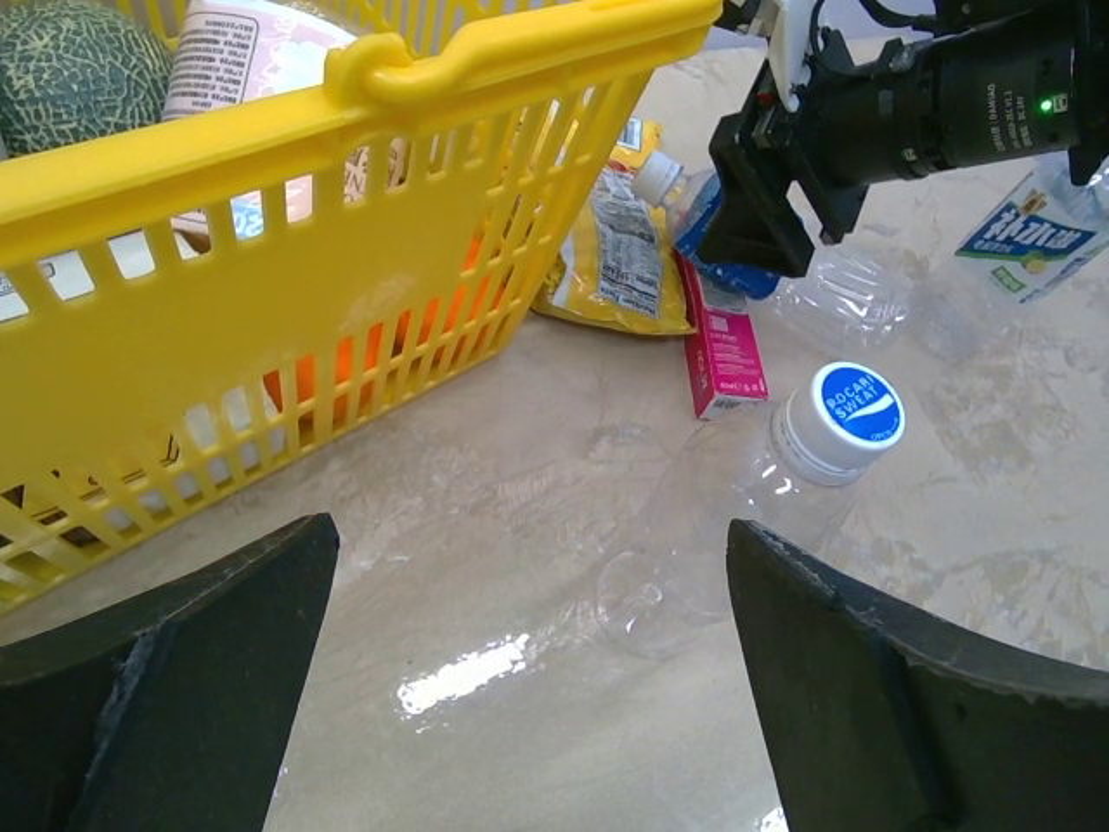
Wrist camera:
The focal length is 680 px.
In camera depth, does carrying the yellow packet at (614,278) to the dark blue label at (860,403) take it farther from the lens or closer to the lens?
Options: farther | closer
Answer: closer
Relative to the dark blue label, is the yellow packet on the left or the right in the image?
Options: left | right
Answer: left
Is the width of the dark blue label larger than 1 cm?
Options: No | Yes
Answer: Yes
